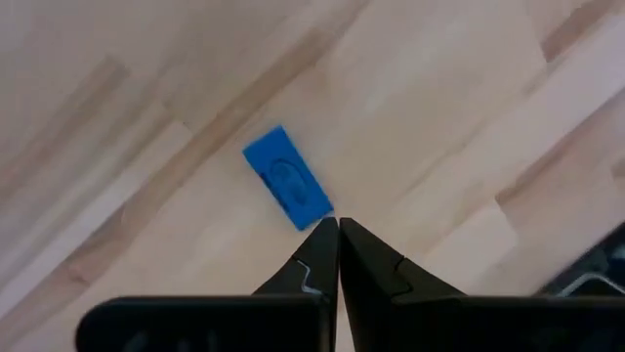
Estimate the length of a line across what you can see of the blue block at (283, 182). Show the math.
Real size ≈ 2.0 cm
Endpoints: (269, 191), (307, 167)
Size in the image = sqrt((307 - 269)^2 + (191 - 167)^2) = 45 px
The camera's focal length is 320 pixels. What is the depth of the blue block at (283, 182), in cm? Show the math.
Depth = focal length * real size / size in the image = 320 * 2.0 / 45 = 14.2 cm
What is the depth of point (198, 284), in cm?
15.2
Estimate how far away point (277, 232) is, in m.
0.152
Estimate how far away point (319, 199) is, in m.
0.147
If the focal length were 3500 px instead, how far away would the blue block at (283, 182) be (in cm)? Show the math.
Depth = focal length * real size / size in the image = 3500 * 2.0 / 45 = 155.6 cm
